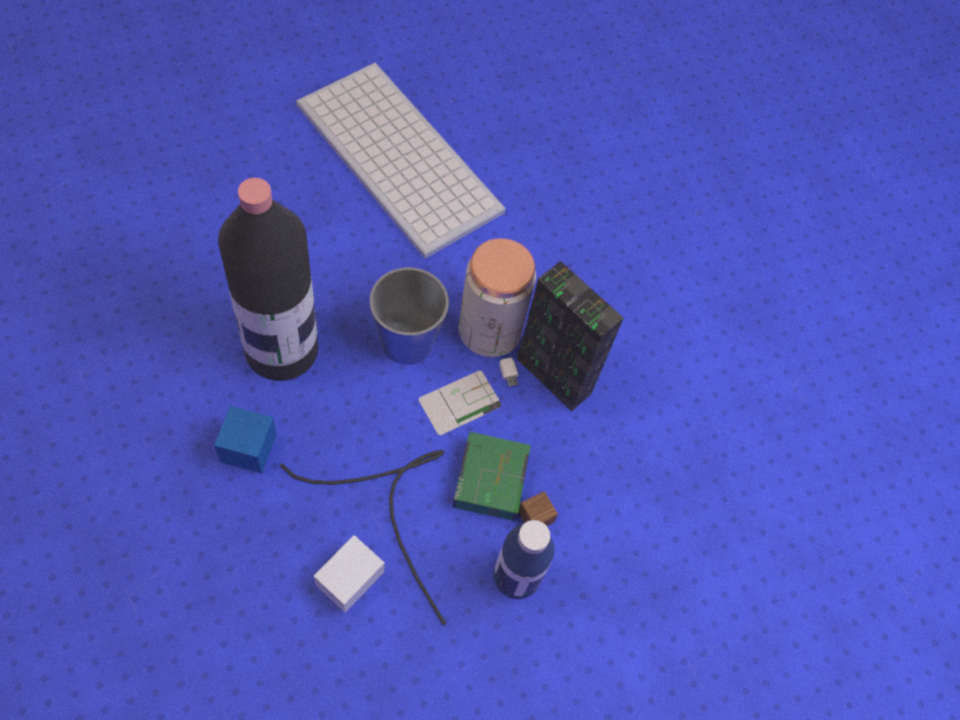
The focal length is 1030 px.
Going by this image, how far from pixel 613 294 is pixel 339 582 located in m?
0.508

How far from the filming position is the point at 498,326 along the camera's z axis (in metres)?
1.183

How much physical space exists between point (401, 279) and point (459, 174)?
0.230 m

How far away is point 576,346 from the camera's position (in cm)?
111.9

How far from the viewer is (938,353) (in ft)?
4.315

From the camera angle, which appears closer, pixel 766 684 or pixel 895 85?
pixel 766 684

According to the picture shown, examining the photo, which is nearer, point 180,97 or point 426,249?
point 426,249

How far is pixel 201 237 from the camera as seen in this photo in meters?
1.298

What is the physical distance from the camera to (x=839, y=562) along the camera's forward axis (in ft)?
3.842

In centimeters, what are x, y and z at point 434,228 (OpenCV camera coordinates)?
(-5.8, -16.9, 131.5)

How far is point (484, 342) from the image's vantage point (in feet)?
4.000

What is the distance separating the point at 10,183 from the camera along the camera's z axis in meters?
1.310

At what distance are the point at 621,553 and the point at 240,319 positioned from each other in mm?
495

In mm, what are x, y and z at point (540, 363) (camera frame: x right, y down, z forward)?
(71, 4, 1212)

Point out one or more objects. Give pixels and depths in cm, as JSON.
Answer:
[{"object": "card", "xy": [460, 402], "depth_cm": 122.2}, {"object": "jar", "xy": [496, 297], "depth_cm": 113.3}]

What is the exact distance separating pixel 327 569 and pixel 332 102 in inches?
25.76

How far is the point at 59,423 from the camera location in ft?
3.824

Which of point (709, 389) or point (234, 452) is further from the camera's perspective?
point (709, 389)
